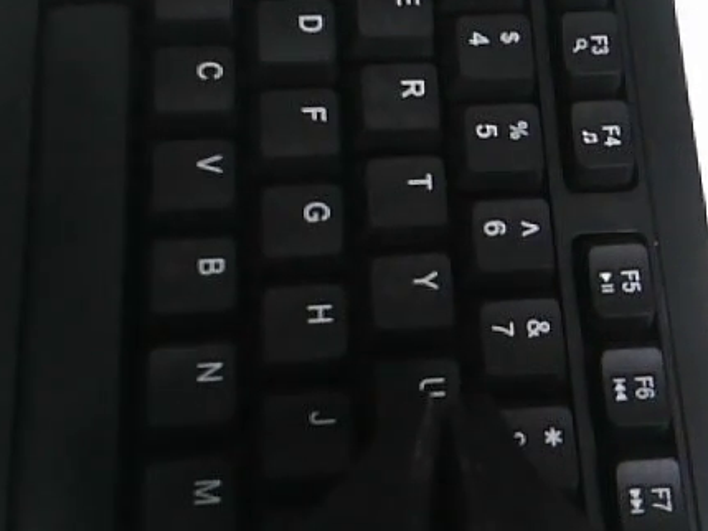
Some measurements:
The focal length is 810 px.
(1) How far forward must the end effector still travel before its fingertips come level with the keyboard located at (302, 216), in cm? Just the number.
Solution: 3.9
(2) how to center the jaws on the keyboard located at (302, 216)? left or right, up or down, how much
Report lengths in cm.
Solution: left: 2.4 / up: 3.1
